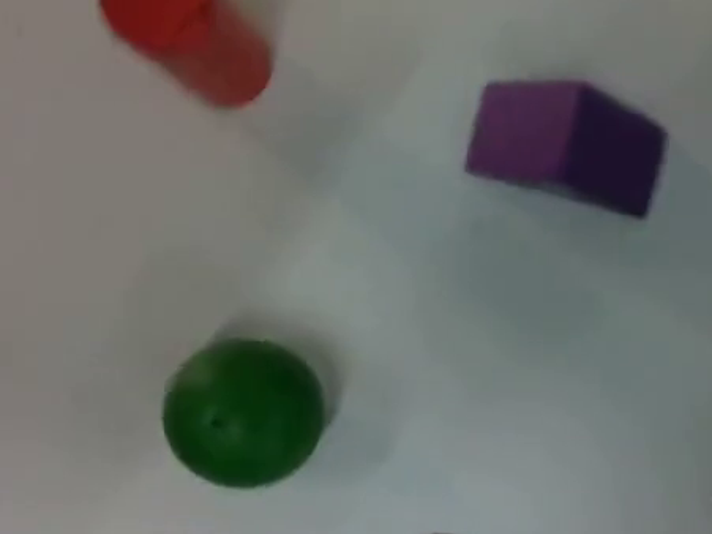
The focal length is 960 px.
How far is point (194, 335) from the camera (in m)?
0.298
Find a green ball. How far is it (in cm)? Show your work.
Pixel: (245, 414)
Opposite edges: (173, 378), (312, 448)
Size in pixels = sqrt((312 - 173)^2 + (448 - 378)^2) = 156 px
Physical size ≈ 4.3 cm
Distance from the camera = focal length * physical size / size in pixels = 960 * 4.3 / 156 = 26.5 cm
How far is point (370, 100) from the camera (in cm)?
30.0
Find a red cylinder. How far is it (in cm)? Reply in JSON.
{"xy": [161, 0], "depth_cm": 24.2}
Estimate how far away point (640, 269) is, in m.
0.297
